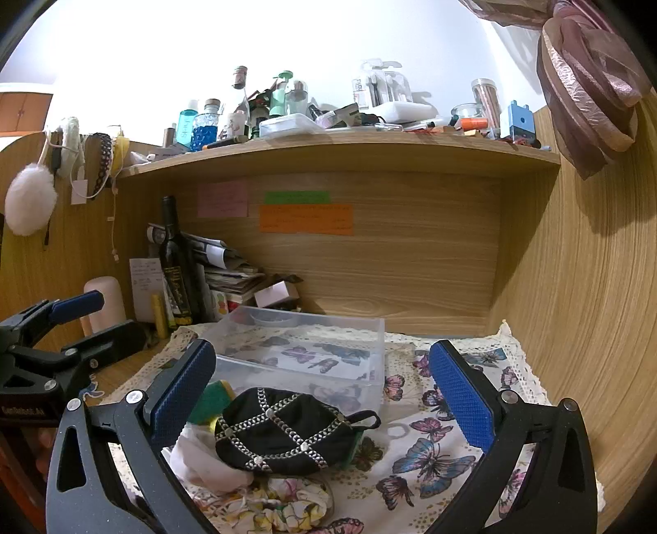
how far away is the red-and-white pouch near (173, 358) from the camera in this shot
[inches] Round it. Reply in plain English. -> I can't spot any red-and-white pouch.
Is there a black pouch in this image? -> yes
Of the point at (119, 365) and the point at (452, 416), which sits deeper in the scene? Reply in plain English. -> I'd go with the point at (119, 365).
Which one's further back, the point at (325, 215) or the point at (274, 371)? Reply in plain English. -> That would be the point at (325, 215).
